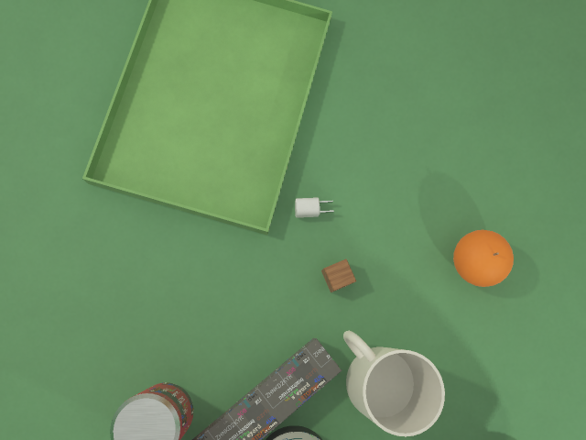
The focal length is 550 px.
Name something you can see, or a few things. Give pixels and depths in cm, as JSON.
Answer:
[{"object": "charger", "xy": [309, 207], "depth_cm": 67.4}, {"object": "tray", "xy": [211, 106], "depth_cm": 71.4}, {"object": "block", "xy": [338, 275], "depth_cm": 65.3}, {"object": "can", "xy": [154, 414], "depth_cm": 52.4}]

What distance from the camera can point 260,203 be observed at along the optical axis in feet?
2.274

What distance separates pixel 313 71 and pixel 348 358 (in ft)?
1.192

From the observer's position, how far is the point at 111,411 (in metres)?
0.636

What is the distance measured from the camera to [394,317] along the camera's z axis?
0.679 metres

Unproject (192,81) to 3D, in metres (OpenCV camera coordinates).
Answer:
(-0.131, -0.181, 0.720)

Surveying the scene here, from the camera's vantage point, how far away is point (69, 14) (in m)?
0.730

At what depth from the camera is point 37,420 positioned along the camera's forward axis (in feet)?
2.065

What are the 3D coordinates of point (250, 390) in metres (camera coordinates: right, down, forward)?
(-0.050, 0.201, 0.647)

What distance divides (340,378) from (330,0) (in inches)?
19.76

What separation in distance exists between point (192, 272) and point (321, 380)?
0.201m

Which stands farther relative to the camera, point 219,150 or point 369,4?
point 369,4

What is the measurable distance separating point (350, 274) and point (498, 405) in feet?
0.792

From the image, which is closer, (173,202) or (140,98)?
(173,202)

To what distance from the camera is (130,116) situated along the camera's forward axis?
2.311ft

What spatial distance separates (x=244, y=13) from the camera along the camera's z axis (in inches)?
29.27

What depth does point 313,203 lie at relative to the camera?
67.5cm
